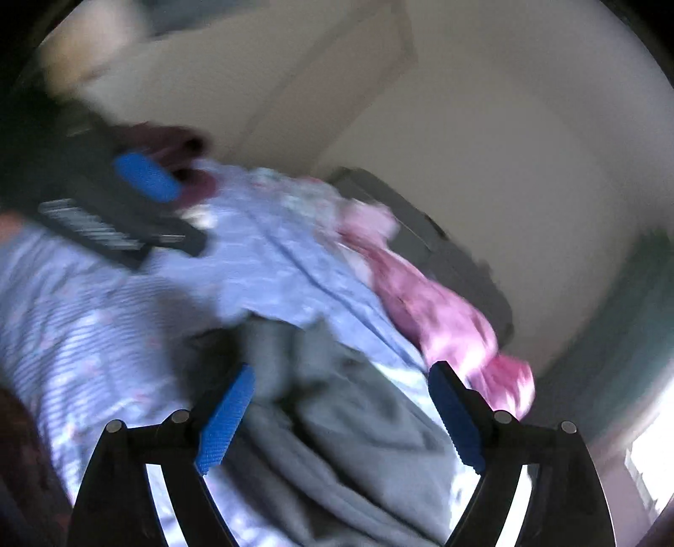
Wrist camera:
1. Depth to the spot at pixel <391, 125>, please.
197 centimetres
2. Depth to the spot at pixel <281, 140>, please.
171 centimetres
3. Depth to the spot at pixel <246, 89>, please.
111 centimetres
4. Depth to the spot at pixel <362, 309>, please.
62 centimetres
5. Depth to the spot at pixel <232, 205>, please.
59 centimetres
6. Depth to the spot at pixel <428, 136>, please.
190 centimetres
